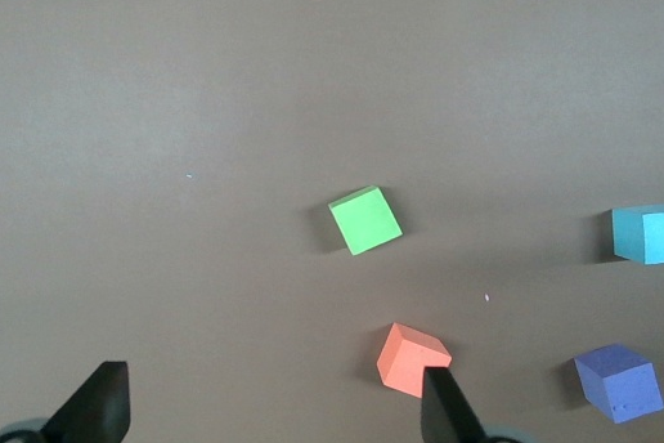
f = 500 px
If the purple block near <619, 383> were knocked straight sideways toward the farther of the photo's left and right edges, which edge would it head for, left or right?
Left

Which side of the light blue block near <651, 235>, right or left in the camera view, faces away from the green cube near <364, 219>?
Right

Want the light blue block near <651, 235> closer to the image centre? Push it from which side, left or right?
Right

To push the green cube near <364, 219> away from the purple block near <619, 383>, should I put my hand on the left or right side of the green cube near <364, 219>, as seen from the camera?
Right

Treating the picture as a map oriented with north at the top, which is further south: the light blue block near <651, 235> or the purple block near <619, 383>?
The purple block

